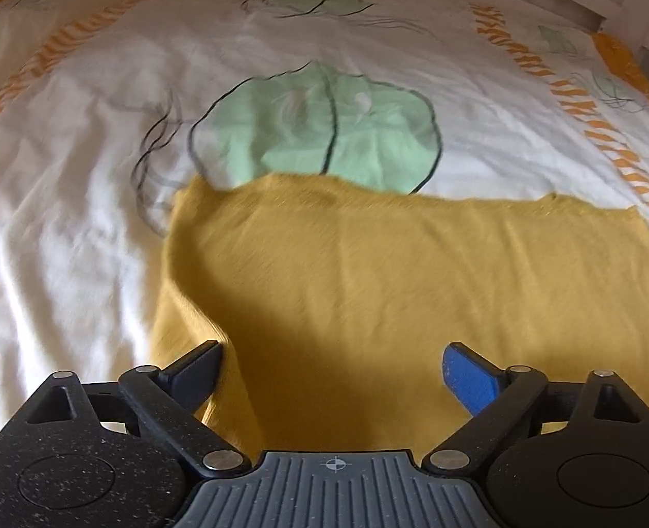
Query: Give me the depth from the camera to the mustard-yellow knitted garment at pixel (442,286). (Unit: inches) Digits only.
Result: 8
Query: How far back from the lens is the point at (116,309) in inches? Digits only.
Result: 7
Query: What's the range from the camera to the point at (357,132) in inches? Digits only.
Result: 13
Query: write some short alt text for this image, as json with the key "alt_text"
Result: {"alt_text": "open gripper jaws above a mustard-yellow cloth on a white patterned sheet"}
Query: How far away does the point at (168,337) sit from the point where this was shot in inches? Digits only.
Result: 7
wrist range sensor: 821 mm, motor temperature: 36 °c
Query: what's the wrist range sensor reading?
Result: 821 mm
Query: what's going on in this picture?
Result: a black gripper with its jaws open is held over a mustard-yellow piece of fabric spread on a white sheet with green and orange patterns.
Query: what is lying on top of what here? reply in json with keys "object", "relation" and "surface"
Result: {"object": "mustard-yellow fabric", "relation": "on", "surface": "white patterned sheet"}
